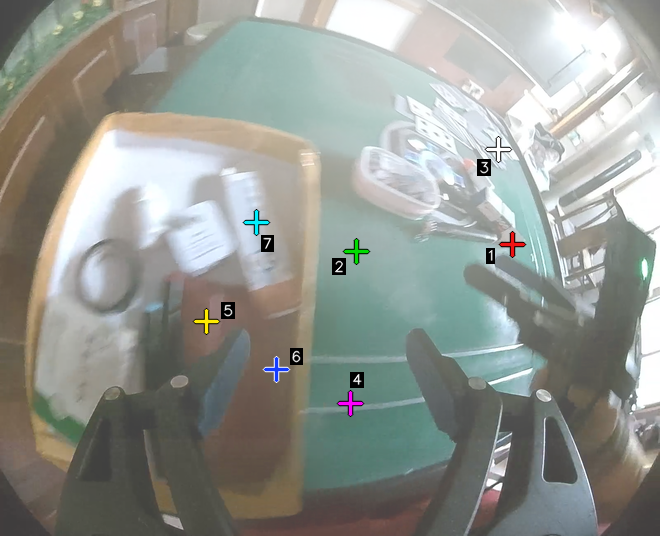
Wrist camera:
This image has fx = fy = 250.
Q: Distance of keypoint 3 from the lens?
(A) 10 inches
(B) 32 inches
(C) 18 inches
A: C
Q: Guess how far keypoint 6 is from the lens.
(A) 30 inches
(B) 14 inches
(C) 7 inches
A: C
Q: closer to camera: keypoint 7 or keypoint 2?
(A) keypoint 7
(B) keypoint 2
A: A
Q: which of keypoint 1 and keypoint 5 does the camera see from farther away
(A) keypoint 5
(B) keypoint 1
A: B
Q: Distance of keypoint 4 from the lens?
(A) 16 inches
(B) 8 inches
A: B
